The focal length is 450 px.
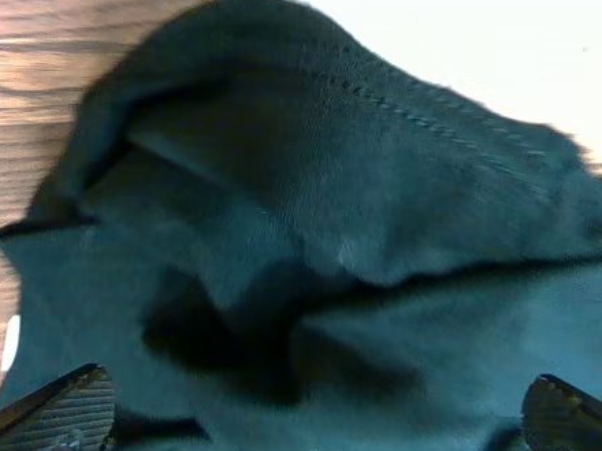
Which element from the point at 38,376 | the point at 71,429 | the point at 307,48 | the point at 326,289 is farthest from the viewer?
the point at 38,376

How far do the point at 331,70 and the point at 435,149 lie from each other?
0.140ft

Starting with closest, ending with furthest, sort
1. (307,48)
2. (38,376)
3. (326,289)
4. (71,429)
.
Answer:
(71,429), (307,48), (326,289), (38,376)

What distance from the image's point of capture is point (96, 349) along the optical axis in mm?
169

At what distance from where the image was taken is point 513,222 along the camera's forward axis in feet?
0.521

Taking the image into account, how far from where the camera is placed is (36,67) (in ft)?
0.454

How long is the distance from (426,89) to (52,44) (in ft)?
0.380

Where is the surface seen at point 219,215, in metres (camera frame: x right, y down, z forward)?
(-0.025, -0.003, 0.137)

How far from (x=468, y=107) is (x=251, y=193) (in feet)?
0.259

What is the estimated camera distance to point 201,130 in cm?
13.5

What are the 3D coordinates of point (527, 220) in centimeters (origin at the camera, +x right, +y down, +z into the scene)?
(8.4, -0.2, 16.0)

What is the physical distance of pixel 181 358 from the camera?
166mm

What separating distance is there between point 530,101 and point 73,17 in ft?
0.484

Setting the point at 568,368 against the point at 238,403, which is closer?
the point at 238,403

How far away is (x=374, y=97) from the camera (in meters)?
0.138

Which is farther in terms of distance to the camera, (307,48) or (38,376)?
(38,376)

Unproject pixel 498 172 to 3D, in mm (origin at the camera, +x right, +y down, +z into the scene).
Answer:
(69, -18, 152)

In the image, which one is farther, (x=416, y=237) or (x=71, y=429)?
(x=416, y=237)

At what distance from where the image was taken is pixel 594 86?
0.148m

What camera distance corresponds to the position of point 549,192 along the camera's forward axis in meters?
0.159

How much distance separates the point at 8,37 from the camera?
135mm

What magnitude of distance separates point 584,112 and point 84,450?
0.178 m
